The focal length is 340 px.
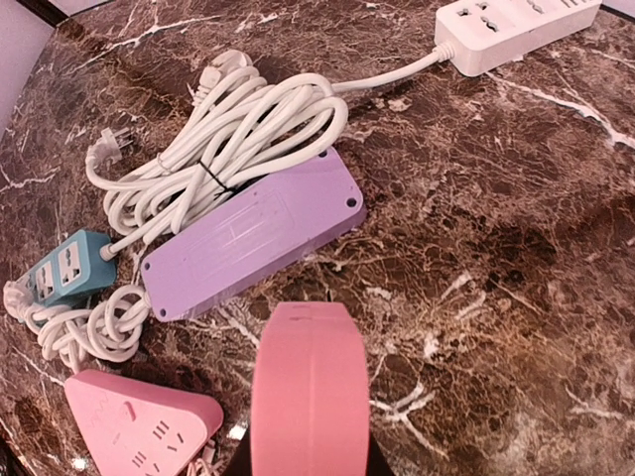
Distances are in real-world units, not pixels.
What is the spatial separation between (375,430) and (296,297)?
4.04 inches

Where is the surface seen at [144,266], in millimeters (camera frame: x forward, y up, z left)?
(225, -20, 118)

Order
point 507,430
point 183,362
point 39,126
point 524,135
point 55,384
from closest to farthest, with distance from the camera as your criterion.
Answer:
point 507,430
point 524,135
point 183,362
point 55,384
point 39,126

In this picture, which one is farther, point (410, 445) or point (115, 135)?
point (115, 135)

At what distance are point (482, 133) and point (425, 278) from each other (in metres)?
0.107

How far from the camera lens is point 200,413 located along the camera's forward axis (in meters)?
0.197

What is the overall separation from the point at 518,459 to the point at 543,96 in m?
0.253

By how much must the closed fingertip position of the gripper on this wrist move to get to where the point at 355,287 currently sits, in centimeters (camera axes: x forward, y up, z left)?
(11.8, 2.1, -3.0)

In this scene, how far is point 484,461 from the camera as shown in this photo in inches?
6.57

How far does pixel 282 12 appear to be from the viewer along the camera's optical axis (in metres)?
0.270

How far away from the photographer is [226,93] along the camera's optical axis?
0.220m

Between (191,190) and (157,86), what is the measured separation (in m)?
0.169

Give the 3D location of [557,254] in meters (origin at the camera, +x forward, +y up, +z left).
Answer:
(0.177, -0.010, -0.159)

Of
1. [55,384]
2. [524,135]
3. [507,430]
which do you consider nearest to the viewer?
[507,430]

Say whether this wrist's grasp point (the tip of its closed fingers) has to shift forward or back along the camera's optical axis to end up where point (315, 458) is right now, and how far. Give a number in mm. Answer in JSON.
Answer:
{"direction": "back", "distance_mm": 50}

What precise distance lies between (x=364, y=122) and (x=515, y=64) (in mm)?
131

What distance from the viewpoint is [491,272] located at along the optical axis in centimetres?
18.9

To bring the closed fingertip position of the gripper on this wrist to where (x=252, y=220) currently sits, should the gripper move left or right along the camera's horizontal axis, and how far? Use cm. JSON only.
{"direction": "left", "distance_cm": 3.4}

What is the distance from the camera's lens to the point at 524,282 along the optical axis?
18.1cm

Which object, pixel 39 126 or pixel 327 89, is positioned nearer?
pixel 327 89

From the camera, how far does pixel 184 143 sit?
22.5 centimetres

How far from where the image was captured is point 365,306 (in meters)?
0.208

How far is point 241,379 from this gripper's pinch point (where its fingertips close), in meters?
0.145

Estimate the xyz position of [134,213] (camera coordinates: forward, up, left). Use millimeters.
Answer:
(238, 19, 134)

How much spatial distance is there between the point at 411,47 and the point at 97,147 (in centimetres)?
27.7

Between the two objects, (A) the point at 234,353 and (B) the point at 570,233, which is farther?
(A) the point at 234,353

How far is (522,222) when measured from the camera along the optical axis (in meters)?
0.187
